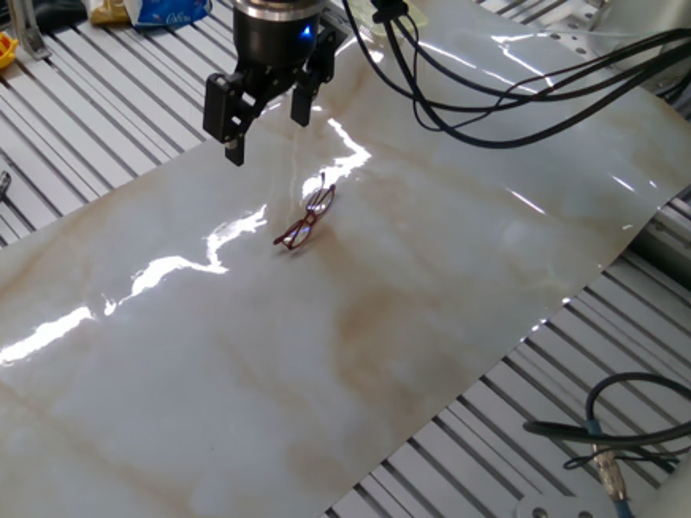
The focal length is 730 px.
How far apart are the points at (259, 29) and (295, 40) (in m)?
0.033
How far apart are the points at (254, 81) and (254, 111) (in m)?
0.029
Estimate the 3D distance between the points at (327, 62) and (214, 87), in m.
0.133
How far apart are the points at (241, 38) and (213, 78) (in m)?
0.042
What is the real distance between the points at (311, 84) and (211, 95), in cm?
11.8
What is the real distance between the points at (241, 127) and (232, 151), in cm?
3.1
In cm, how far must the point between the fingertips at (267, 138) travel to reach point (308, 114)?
4.9
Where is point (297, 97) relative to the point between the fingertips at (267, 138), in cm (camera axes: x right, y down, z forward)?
3.1, -4.2, -0.1
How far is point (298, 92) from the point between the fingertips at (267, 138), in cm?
5.6
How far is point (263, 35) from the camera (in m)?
0.618
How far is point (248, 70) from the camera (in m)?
0.650
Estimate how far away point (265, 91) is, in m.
0.670
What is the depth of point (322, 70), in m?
0.725
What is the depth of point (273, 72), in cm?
66.7
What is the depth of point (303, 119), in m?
0.759
